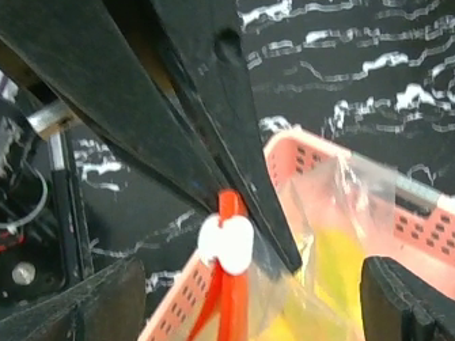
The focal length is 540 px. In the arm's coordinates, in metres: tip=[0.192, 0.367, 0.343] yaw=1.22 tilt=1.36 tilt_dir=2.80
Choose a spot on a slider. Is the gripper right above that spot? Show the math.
Slider: at (224, 245)
Where the gripper would land: (253, 264)
Error right in the image: about -0.008 m
Error up in the image: about 0.004 m
Image right, in the arm's axes = (cos(yaw), sin(yaw)) = (cos(1.22), sin(1.22)) = (0.344, 0.939)
Image up, in the arm's axes = (-sin(yaw), cos(yaw)) = (-0.939, 0.344)
Move = error right * image right + error up * image up = -0.008 * (0.344, 0.939) + 0.004 * (-0.939, 0.344) = (-0.007, -0.006) m
New position = tip + move = (0.192, 0.367) + (-0.007, -0.006) = (0.185, 0.361) m
Length of the move = sqrt((-0.007)^2 + (-0.006)^2) = 0.009 m
Lined up (within 0.02 m)? 0.009 < 0.02, so yes
